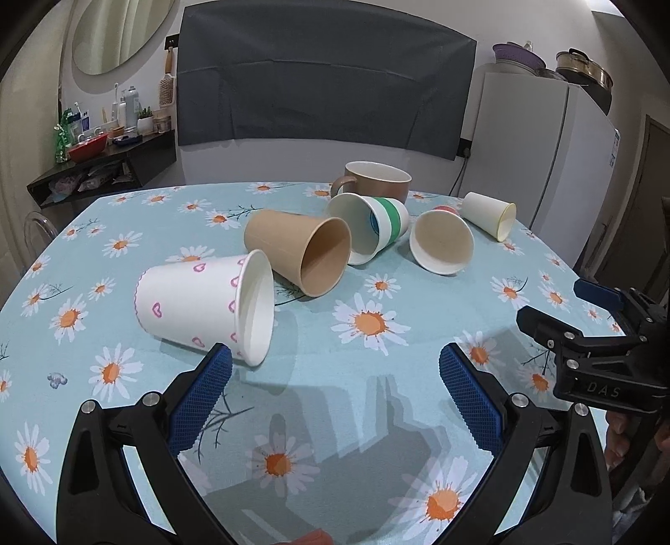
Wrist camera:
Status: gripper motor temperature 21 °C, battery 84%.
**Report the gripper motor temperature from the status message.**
21 °C

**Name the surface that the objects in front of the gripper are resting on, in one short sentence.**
They are on a table with a light blue covering printed with white daisies.

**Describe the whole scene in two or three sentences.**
Several paper cups and a mug sit on a table with a light blue, daisy-patterned covering, with black gripper jaws with blue pads in the foreground. Behind the table are a dark sheet on the wall, a round mirror, a small black shelf of toiletries, and a white fridge with pots on top. Another black gripper, marked DAS, reaches in from the right.

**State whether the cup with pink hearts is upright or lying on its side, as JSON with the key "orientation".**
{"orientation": "on its side"}

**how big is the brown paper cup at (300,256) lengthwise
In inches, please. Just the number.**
3.9

